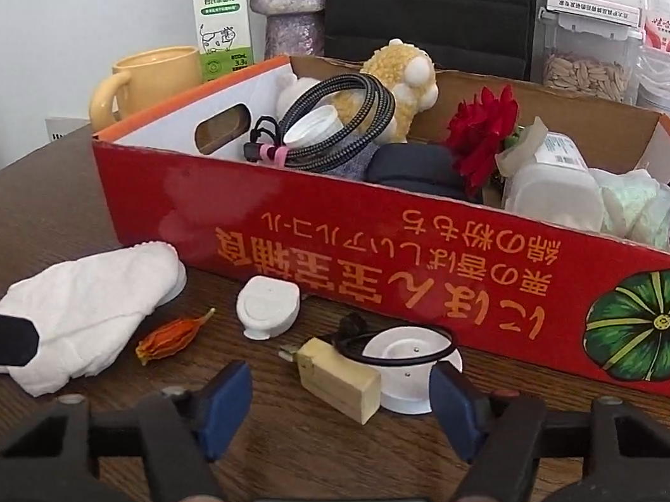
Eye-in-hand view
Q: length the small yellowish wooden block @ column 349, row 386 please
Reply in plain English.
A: 3.6 cm or so.
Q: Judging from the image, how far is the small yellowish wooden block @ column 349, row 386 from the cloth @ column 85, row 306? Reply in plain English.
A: They're about 12.9 cm apart.
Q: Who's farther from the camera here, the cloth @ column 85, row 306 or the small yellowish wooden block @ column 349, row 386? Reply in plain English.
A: Probably the cloth.
